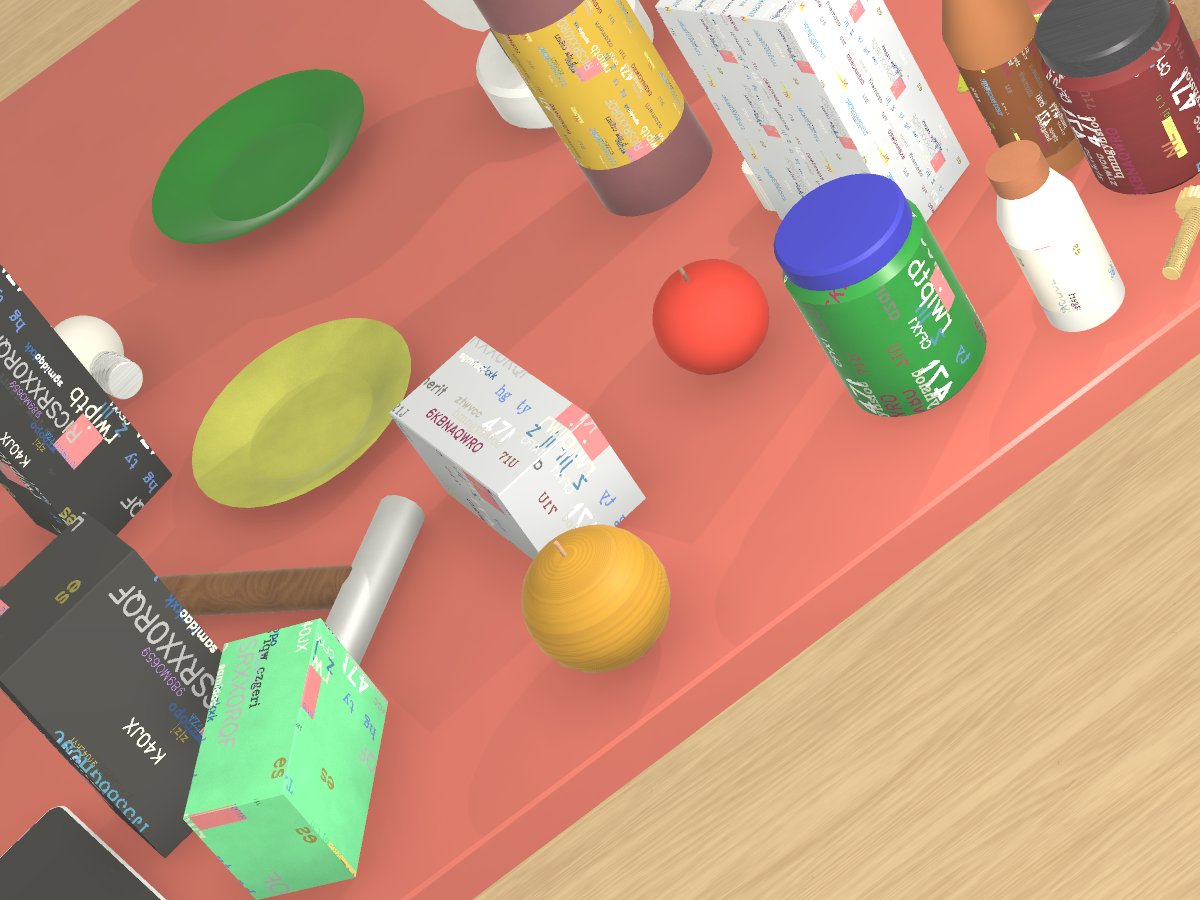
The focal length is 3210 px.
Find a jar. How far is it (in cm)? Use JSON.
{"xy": [879, 295], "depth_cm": 163.7}
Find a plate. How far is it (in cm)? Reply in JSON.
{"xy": [301, 412], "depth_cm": 195.1}
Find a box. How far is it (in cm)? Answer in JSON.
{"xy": [514, 449], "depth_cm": 172.0}
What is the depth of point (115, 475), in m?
1.948
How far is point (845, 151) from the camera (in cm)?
176.1
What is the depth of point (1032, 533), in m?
2.589
